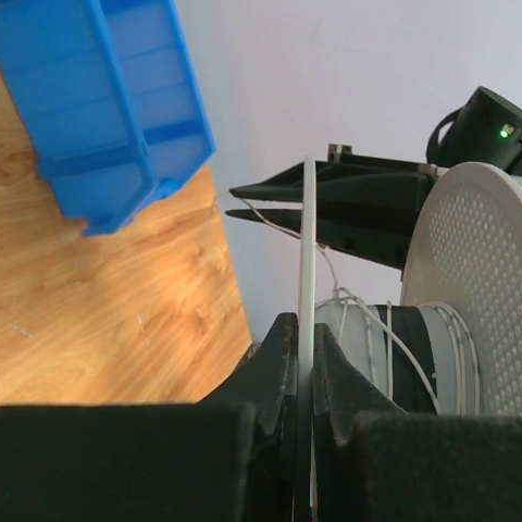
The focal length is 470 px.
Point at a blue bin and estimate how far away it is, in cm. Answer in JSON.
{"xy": [92, 59], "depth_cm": 37.0}
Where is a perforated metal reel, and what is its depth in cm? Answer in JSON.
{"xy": [483, 266], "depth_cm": 16.0}
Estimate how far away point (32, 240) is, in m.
0.41
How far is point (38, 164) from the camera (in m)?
0.42
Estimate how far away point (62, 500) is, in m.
0.03
